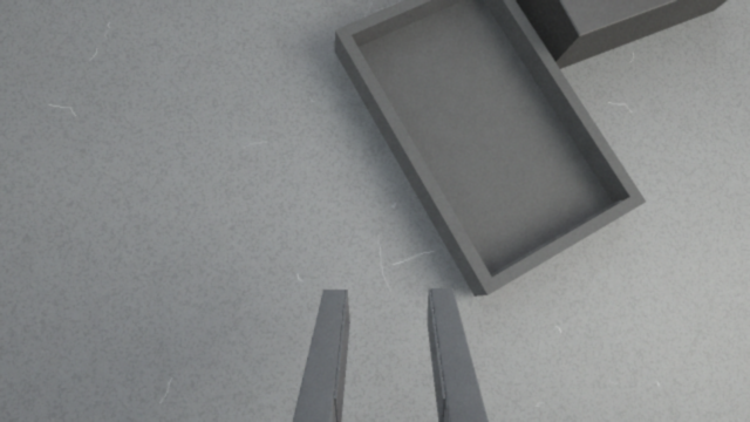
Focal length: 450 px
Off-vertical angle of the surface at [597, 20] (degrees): 89°
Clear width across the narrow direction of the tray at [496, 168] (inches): 3in
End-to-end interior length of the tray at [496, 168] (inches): 5in
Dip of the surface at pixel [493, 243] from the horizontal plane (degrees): 0°
